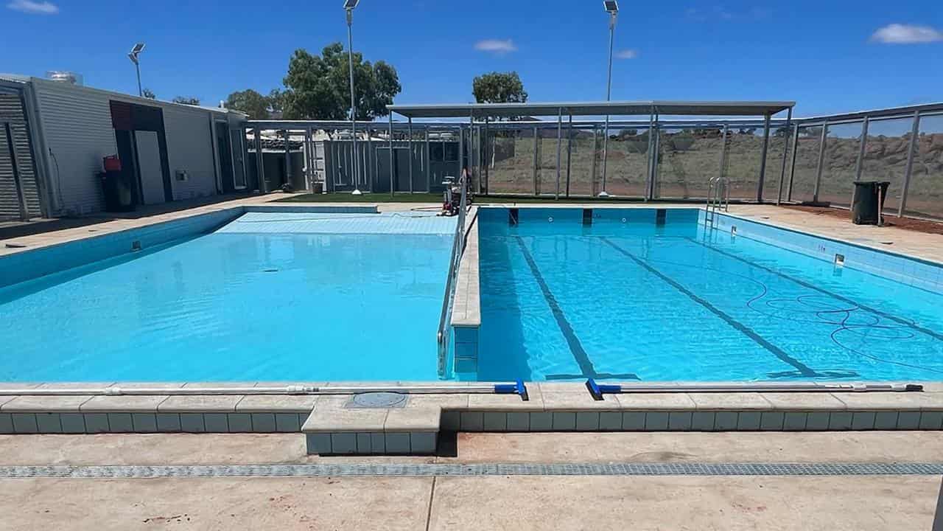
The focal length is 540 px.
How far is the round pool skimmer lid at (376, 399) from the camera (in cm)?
301.6
